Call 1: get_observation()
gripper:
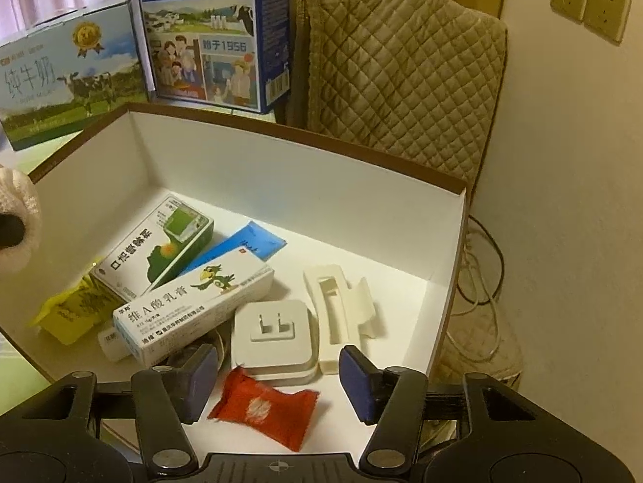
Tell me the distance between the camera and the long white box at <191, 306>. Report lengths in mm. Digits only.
253
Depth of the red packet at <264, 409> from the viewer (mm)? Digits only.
233
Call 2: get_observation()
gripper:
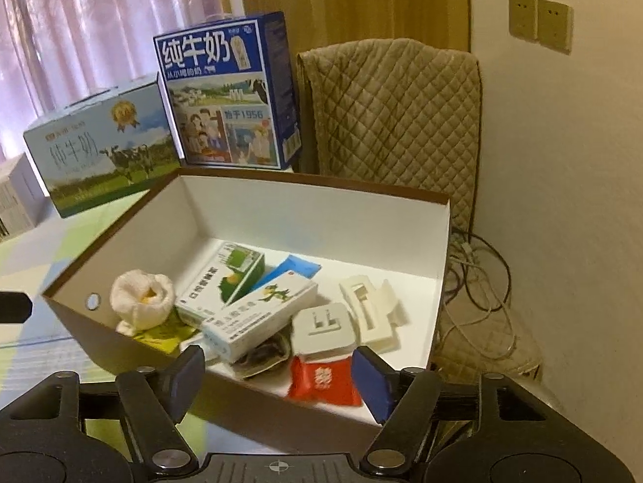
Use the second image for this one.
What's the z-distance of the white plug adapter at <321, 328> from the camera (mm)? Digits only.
342
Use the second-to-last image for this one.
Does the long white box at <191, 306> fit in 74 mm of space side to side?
Yes
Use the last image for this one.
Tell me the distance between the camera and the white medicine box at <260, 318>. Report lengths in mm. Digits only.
332
